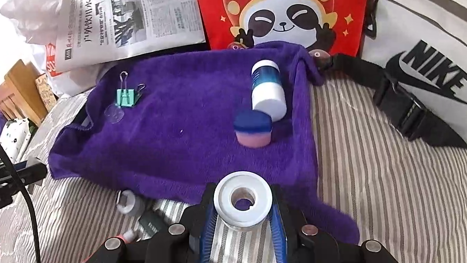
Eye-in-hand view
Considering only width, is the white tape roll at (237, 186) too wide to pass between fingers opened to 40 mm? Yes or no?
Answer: No.
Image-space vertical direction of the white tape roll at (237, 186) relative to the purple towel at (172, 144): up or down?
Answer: Down.
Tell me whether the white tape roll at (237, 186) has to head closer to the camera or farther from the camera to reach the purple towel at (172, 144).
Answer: Farther.
